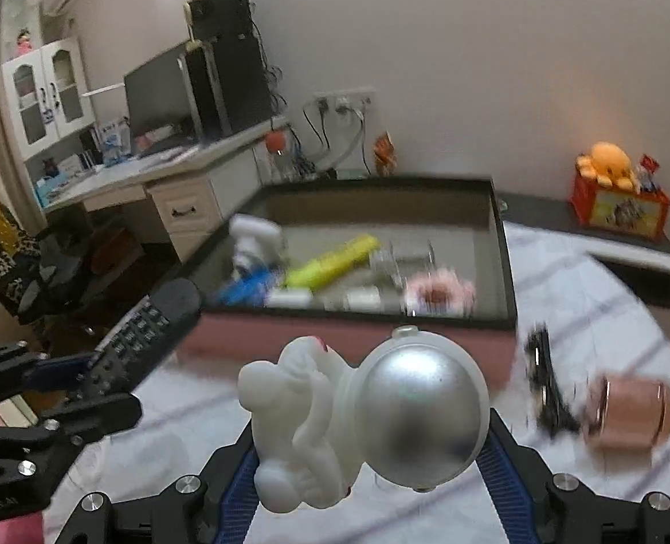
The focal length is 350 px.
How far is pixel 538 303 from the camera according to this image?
0.849 feet

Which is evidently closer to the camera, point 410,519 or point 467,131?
point 410,519

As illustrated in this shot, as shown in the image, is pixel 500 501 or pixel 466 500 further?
pixel 466 500

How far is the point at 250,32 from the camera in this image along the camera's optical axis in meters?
1.07

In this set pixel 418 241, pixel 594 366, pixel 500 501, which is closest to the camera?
pixel 500 501

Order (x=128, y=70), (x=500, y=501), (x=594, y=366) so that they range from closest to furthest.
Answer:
(x=500, y=501) < (x=594, y=366) < (x=128, y=70)

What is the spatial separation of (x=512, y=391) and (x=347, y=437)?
0.546ft

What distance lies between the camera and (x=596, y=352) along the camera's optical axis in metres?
0.20

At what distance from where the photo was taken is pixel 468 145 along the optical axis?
1.15 m

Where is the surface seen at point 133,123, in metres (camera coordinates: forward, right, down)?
(1.433, -1.002, -0.765)

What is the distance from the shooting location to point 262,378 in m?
0.08

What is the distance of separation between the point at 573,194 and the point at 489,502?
4.112 feet

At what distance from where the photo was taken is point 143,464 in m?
0.20

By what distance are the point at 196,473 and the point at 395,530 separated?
130 millimetres

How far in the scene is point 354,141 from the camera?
4.267ft

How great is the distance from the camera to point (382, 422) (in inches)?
3.09

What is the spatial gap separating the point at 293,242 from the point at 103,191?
4.085ft

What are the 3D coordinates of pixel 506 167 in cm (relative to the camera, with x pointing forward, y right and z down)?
(113.1, 60.0, -39.8)

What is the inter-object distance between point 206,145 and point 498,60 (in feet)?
3.25

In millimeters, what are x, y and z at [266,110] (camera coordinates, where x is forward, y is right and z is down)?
(1246, -271, -625)

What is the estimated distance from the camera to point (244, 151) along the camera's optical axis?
113.1 cm

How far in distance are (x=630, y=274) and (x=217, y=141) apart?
1.38m

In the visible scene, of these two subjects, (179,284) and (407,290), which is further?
(407,290)
